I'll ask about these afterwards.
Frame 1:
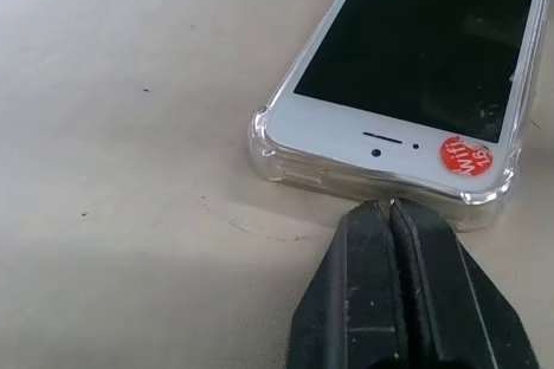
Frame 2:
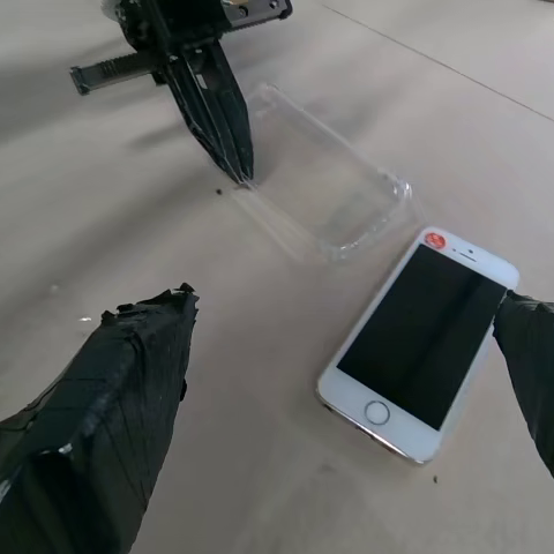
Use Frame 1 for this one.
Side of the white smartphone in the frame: right.
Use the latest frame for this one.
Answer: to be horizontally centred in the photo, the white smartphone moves left.
